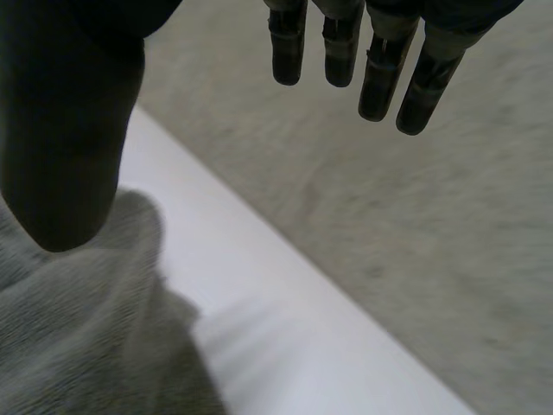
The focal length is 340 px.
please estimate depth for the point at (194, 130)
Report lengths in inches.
31.1 in
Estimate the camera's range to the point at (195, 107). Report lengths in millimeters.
786 mm
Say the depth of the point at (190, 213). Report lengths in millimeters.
549 mm
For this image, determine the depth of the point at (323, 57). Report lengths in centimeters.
64.0 cm
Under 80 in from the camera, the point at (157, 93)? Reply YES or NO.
YES
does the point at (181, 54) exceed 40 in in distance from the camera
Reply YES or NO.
NO
